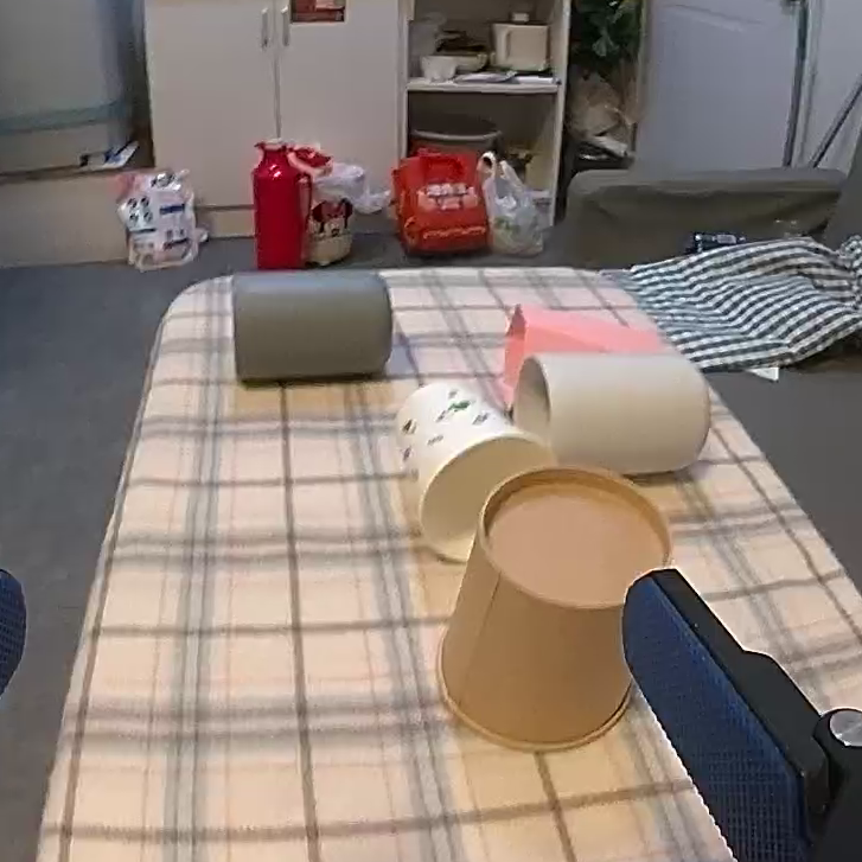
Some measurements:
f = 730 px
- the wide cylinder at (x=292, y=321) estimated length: 10.0 centimetres.
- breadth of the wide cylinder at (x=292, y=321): 6.8 centimetres.
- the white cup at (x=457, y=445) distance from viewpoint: 32.8 centimetres.
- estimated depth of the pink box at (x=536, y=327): 42.7 centimetres.
